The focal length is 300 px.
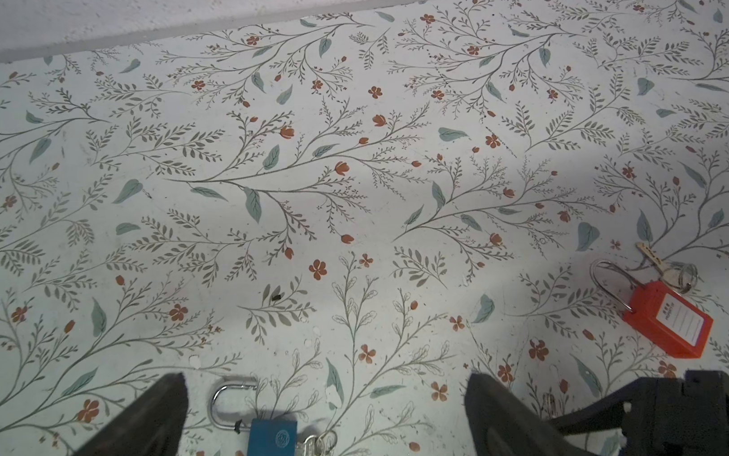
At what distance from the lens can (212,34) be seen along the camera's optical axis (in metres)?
0.367

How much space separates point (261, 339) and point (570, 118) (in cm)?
40.6

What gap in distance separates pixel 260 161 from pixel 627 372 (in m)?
0.374

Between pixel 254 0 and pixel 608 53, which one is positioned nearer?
pixel 254 0

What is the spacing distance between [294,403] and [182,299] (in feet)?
0.418

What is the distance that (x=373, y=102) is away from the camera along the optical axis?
1.169ft

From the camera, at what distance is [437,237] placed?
1.000 ft

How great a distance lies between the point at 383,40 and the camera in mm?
395

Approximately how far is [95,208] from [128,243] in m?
0.054

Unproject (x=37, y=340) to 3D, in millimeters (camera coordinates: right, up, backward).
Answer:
(-277, -90, -224)

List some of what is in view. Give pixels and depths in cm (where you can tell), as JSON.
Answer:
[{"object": "blue padlock", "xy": [270, 448], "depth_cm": 21.4}, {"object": "red padlock", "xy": [667, 324], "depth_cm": 28.2}, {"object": "key ring", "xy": [317, 448]}]

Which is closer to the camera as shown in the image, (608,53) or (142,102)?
(142,102)

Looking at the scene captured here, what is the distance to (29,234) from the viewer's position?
25.1cm

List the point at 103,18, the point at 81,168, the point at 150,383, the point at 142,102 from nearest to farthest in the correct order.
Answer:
the point at 150,383 → the point at 81,168 → the point at 142,102 → the point at 103,18

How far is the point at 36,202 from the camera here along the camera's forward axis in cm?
26.3

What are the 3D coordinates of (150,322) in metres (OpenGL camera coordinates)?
(-0.186, -0.077, -0.242)

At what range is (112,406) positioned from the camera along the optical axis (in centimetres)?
21.8

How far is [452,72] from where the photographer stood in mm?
387
